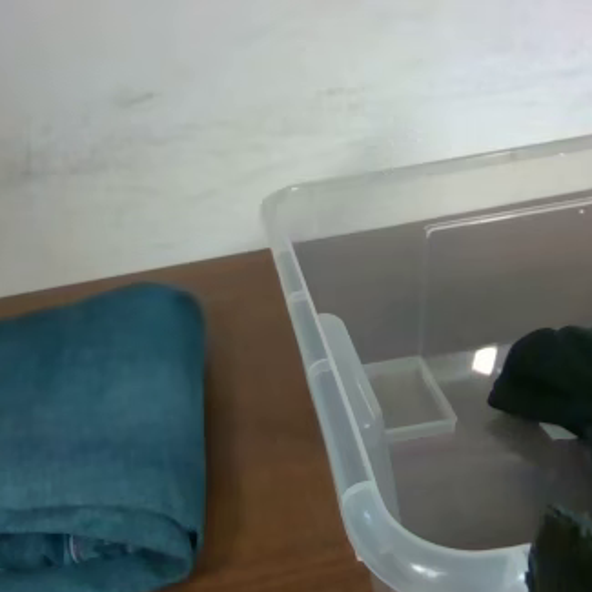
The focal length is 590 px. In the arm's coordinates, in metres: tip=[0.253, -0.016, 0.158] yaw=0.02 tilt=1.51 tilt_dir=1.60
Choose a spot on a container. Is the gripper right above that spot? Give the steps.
Container: pixel (443, 255)
Spot straight below the gripper: below the image
Gap right in the image ≈ 0.112 m
Gap up in the image ≈ 0.281 m
Image right, in the arm's axes = (cos(yaw), sin(yaw)) = (cos(0.02), sin(0.02)) = (1.000, 0.020)
Image up, in the arm's axes = (-sin(yaw), cos(yaw)) = (-0.020, 1.000)
Move = gap right × image right + gap up × image up = 0.112 × (1.000, 0.020) + 0.281 × (-0.020, 1.000) = (0.106, 0.283) m
Target = tip + move = (0.253, -0.016) + (0.106, 0.283) = (0.359, 0.267) m
Length of the move = √(0.106² + 0.283²) = 0.302 m
Lined up (within 0.02 m)? 0.302 ≥ 0.02, so no
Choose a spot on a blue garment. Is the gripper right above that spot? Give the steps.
Blue garment: pixel (51, 447)
Spot straight below the gripper: below the image
Gap right in the image ≈ -0.124 m
Gap up in the image ≈ 0.178 m
Image right, in the arm's axes = (cos(yaw), sin(yaw)) = (cos(0.02), sin(0.02)) = (1.000, 0.020)
Image up, in the arm's axes = (-sin(yaw), cos(yaw)) = (-0.020, 1.000)
Move = gap right × image right + gap up × image up = -0.124 × (1.000, 0.020) + 0.178 × (-0.020, 1.000) = (-0.128, 0.176) m
Target = tip + move = (0.253, -0.016) + (-0.128, 0.176) = (0.125, 0.160) m
Length of the move = √((-0.128)² + 0.176²) = 0.218 m
Lined up (within 0.02 m)? 0.218 ≥ 0.02, so no
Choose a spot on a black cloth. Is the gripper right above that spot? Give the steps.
Black cloth: pixel (572, 367)
Spot straight below the gripper: below the image
Gap right in the image ≈ 0.158 m
Gap up in the image ≈ 0.198 m
Image right, in the arm's axes = (cos(yaw), sin(yaw)) = (cos(0.02), sin(0.02)) = (1.000, 0.020)
Image up, in the arm's axes = (-sin(yaw), cos(yaw)) = (-0.020, 1.000)
Move = gap right × image right + gap up × image up = 0.158 × (1.000, 0.020) + 0.198 × (-0.020, 1.000) = (0.154, 0.201) m
Target = tip + move = (0.253, -0.016) + (0.154, 0.201) = (0.407, 0.185) m
Length of the move = √(0.154² + 0.201²) = 0.253 m
Lined up (within 0.02 m)? 0.253 ≥ 0.02, so no
